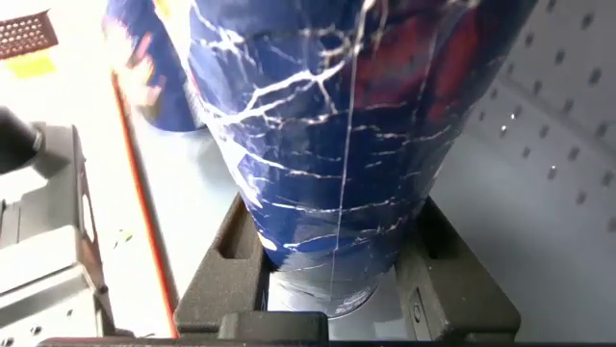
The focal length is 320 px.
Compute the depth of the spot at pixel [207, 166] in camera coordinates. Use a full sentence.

The spot at pixel [207, 166] lies at roughly 28.3 cm from the camera.

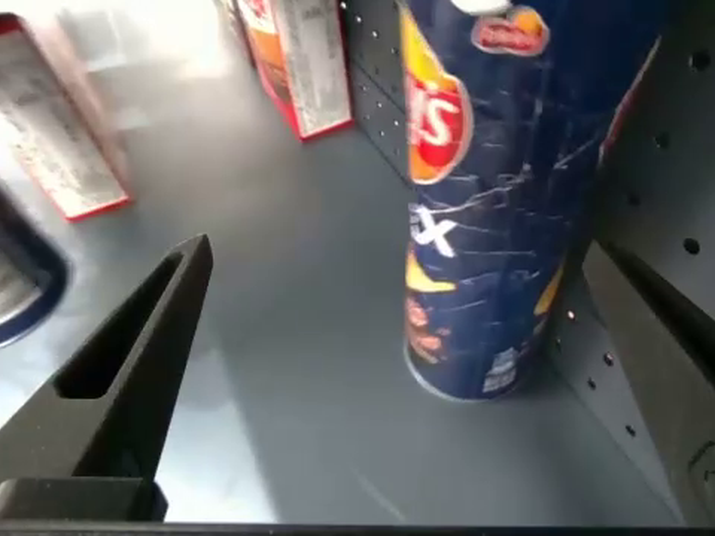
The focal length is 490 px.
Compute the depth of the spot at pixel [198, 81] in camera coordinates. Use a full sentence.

The spot at pixel [198, 81] lies at roughly 46.9 cm from the camera.

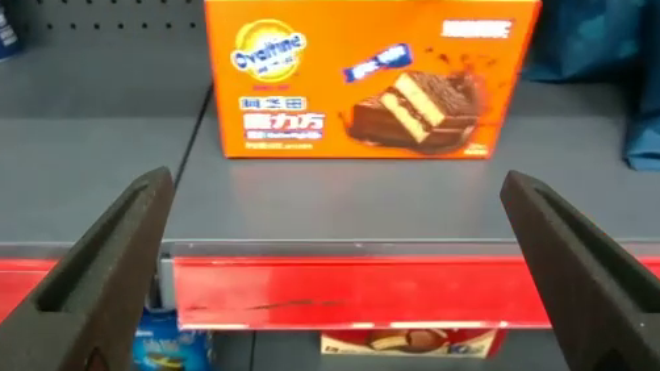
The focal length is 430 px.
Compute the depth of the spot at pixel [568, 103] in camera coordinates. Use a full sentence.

The spot at pixel [568, 103] lies at roughly 36.6 cm from the camera.

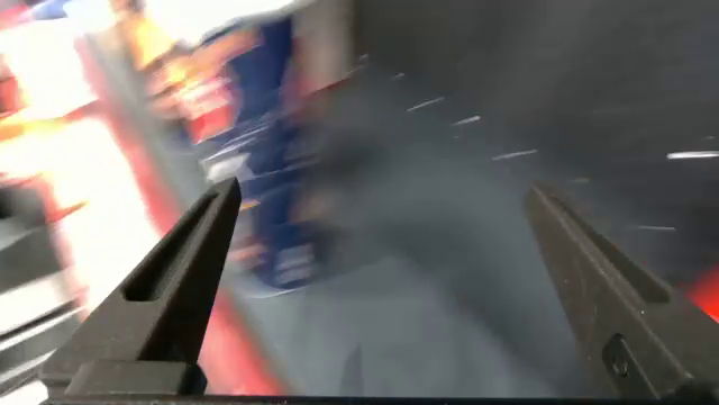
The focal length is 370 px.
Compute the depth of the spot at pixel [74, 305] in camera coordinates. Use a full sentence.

The spot at pixel [74, 305] lies at roughly 38.4 cm from the camera.

